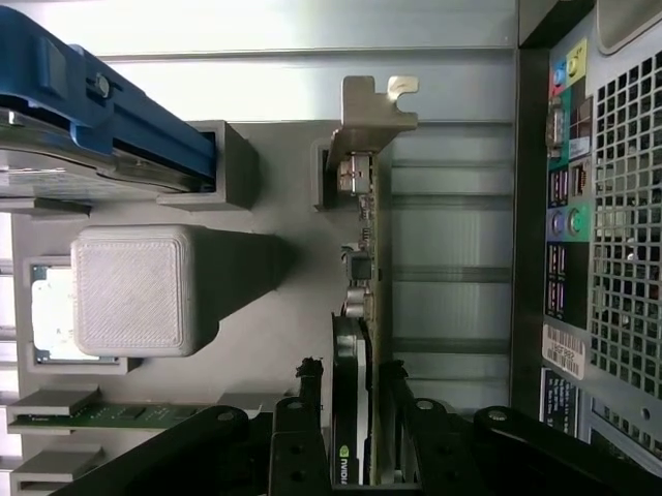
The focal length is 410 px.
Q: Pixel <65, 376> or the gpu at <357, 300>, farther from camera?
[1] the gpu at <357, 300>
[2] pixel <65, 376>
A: [2] pixel <65, 376>
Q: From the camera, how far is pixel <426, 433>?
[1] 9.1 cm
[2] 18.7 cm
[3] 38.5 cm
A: [1] 9.1 cm
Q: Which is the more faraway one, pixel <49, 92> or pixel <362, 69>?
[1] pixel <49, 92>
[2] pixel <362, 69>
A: [2] pixel <362, 69>
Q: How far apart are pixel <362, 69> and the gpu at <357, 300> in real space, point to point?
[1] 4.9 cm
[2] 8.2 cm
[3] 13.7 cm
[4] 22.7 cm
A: [3] 13.7 cm
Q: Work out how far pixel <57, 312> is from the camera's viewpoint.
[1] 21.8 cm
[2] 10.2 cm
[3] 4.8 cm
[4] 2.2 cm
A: [1] 21.8 cm
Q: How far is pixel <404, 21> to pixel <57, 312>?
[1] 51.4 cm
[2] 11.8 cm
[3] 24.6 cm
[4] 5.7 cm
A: [3] 24.6 cm
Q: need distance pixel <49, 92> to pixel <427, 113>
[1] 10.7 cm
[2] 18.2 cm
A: [2] 18.2 cm
